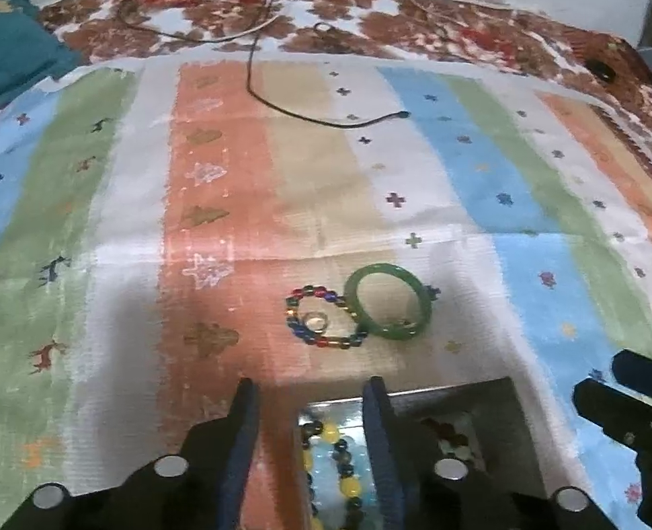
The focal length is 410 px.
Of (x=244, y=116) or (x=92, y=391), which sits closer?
(x=92, y=391)

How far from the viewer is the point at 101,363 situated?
0.885 ft

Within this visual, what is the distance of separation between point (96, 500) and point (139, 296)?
0.270m

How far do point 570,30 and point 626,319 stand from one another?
98.5 cm

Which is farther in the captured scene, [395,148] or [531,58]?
[531,58]

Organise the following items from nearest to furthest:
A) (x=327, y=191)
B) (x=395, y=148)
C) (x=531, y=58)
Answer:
(x=327, y=191), (x=395, y=148), (x=531, y=58)

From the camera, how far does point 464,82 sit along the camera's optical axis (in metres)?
0.667

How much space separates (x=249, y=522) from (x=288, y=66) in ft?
1.986

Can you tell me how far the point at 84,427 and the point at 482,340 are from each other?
32.2 centimetres

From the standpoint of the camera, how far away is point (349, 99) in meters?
0.549

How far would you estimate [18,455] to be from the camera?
0.210 m

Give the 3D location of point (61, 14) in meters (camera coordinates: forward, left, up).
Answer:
(0.638, 0.562, 0.558)

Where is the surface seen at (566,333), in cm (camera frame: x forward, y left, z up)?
(34.9, -23.4, -6.3)

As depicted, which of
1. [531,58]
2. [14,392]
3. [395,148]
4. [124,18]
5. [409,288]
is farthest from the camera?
[531,58]

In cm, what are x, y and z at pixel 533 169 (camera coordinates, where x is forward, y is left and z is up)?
(51.7, -29.0, 13.6)

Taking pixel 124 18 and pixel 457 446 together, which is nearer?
pixel 457 446

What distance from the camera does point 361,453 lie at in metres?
0.258

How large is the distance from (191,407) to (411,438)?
0.686ft

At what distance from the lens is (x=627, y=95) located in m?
0.819

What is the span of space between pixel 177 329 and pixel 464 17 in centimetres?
92.7

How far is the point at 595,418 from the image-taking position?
0.138 metres

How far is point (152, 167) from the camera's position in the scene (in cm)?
41.1

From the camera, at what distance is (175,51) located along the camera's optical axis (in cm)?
60.3
